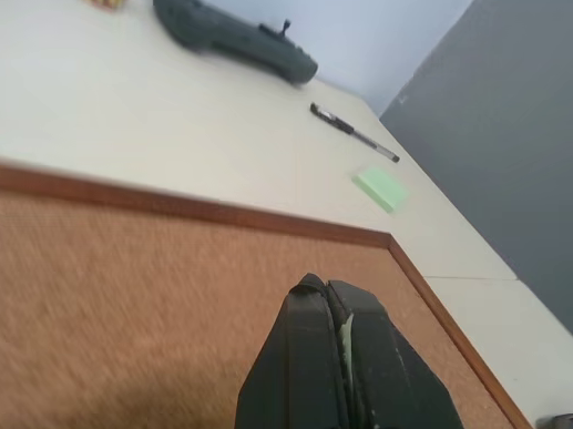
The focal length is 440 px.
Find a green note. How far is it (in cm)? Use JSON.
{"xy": [374, 181], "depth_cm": 47.0}
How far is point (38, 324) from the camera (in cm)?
13.8
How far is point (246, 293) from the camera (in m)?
0.207
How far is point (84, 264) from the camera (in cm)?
16.4
